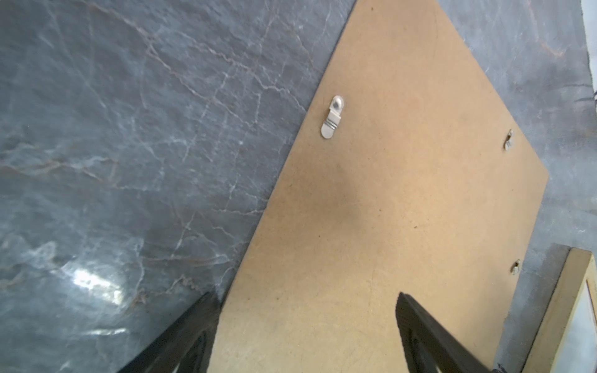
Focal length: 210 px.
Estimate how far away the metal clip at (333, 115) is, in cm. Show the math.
Actual span ≈ 2.3 cm
Endpoints: (325, 138), (341, 96)
Apparent span = √((341 - 325)² + (138 - 96)²) = 45 px
Depth = focal length · actual span / apparent span = 210 · 2.3 / 45 = 10.7 cm
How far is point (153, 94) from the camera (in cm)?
8.1
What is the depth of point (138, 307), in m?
0.086
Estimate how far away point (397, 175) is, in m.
0.140
